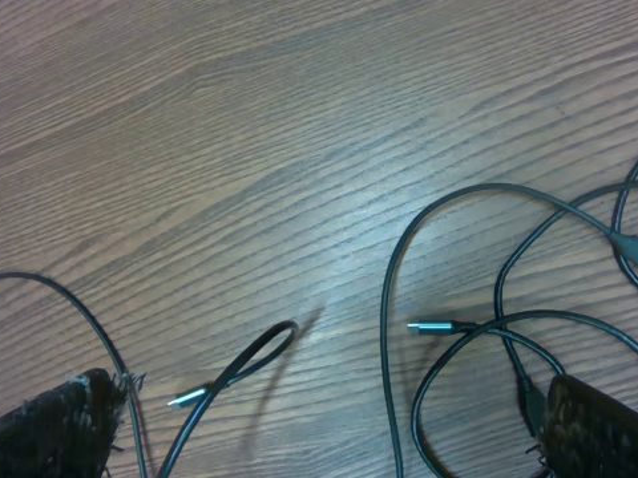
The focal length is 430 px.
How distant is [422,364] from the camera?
28.0 cm

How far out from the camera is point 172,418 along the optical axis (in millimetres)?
313

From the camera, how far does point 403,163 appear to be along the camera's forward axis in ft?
0.966

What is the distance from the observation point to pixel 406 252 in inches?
11.37

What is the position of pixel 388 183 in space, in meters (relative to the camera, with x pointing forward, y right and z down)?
(0.295, 0.048, -0.038)

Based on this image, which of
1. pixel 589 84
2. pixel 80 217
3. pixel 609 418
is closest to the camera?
pixel 609 418

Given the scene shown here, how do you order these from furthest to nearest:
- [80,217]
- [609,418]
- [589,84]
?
1. [80,217]
2. [589,84]
3. [609,418]

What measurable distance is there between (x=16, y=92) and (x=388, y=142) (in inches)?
12.36

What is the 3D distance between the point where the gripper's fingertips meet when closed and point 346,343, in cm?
20.1

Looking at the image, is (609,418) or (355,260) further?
(355,260)

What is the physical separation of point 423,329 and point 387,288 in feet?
0.116

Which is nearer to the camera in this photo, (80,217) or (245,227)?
(245,227)

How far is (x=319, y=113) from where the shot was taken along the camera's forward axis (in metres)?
0.310

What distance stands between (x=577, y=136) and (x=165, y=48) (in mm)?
309

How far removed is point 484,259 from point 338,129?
135 millimetres

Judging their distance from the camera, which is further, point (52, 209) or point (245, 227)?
point (52, 209)

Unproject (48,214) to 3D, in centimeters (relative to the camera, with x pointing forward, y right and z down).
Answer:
(35.0, -21.4, -2.0)

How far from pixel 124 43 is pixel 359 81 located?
0.642 ft

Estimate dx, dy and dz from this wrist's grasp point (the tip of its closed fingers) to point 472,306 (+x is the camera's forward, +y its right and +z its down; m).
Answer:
(0.182, 0.096, 0.009)

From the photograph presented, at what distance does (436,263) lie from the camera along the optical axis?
0.931ft

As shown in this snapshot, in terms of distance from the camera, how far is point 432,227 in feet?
0.940

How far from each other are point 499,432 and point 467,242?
0.122 meters

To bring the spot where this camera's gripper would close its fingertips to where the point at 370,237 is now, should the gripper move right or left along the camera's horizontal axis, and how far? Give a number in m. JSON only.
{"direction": "right", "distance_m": 0.031}

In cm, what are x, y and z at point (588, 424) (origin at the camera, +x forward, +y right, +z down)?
(7.6, 4.9, 3.4)

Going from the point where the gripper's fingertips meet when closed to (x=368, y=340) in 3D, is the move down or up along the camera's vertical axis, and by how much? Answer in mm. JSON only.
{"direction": "down", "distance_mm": 34}

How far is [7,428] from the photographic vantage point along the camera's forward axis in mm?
69

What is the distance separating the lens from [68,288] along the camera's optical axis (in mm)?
340
